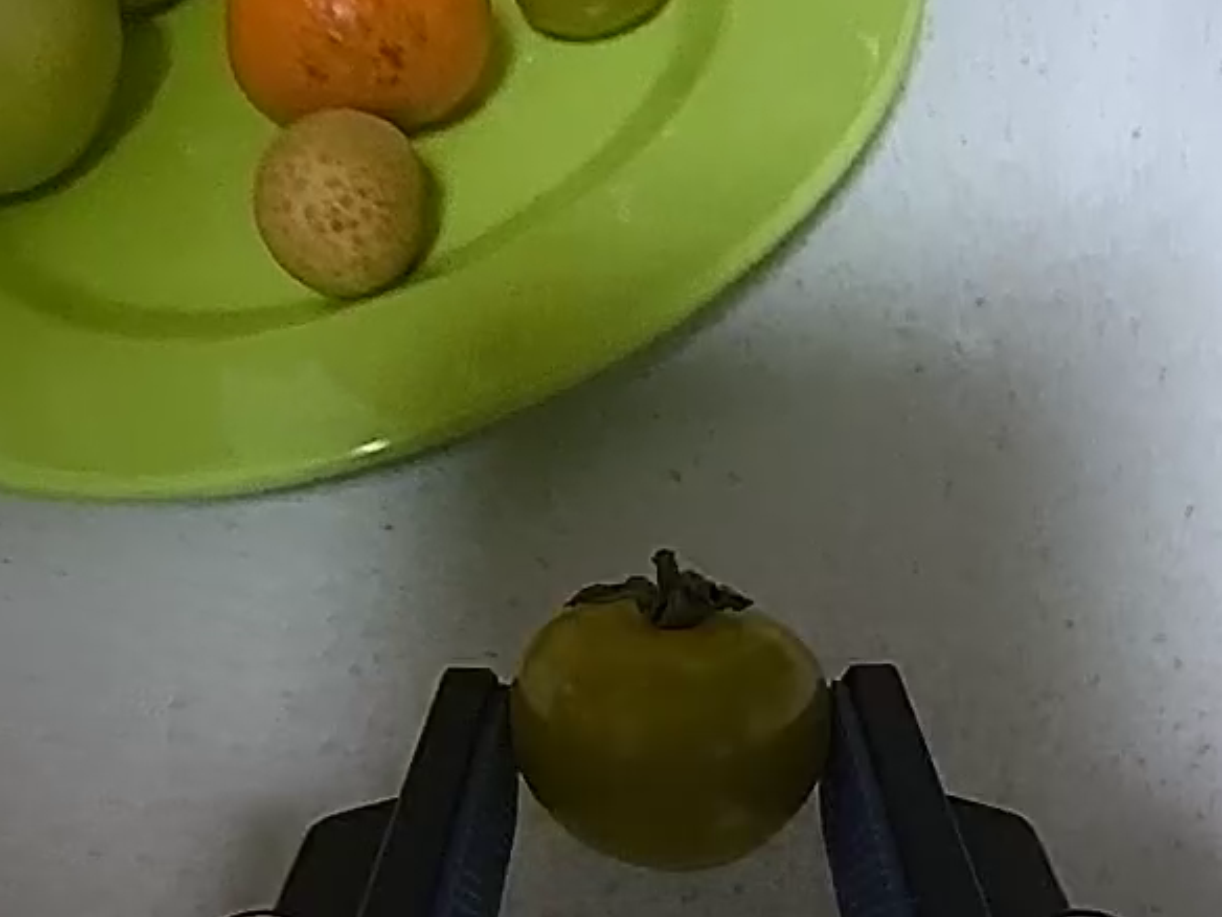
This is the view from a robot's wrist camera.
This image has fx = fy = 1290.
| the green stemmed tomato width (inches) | 1 |
